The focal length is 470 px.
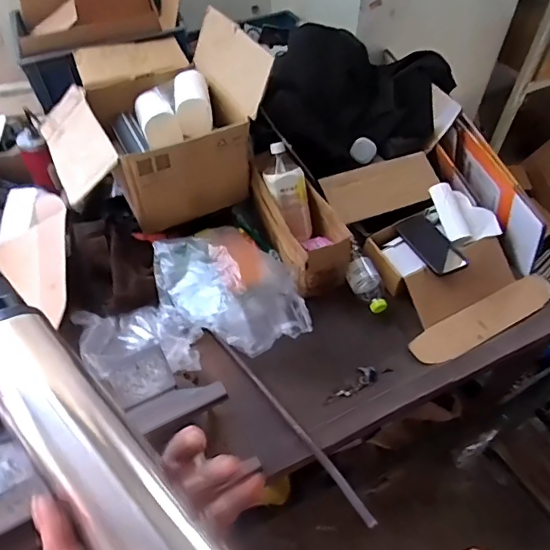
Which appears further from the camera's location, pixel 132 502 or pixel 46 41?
pixel 46 41

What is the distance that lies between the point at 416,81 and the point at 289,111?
1.155 feet

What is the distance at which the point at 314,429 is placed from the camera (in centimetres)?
83.4

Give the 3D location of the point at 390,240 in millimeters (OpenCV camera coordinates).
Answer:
(256, -77, 1043)

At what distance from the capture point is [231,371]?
874 mm

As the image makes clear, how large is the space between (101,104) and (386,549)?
1.399m

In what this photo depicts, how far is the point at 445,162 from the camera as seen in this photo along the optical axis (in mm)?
1129

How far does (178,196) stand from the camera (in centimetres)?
97.3

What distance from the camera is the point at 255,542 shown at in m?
1.394

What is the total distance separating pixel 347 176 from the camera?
1106mm

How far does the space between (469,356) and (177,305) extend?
0.578 m

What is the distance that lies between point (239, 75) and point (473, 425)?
1.222 metres

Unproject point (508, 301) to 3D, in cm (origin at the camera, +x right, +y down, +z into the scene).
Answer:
(49.2, 5.5, 99.0)

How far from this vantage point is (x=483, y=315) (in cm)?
97.9

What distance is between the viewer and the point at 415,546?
1.341m

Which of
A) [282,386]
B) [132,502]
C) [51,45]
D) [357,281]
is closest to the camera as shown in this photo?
[132,502]

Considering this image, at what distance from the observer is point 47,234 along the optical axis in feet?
3.151

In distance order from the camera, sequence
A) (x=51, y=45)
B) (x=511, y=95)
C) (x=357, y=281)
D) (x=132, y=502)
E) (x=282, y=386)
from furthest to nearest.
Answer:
(x=511, y=95), (x=51, y=45), (x=357, y=281), (x=282, y=386), (x=132, y=502)

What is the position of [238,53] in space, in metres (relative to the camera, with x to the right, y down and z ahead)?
(-0.075, -0.452, 0.960)

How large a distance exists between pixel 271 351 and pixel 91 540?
636 mm

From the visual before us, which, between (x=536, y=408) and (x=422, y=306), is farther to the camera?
(x=536, y=408)

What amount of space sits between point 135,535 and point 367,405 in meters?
0.635
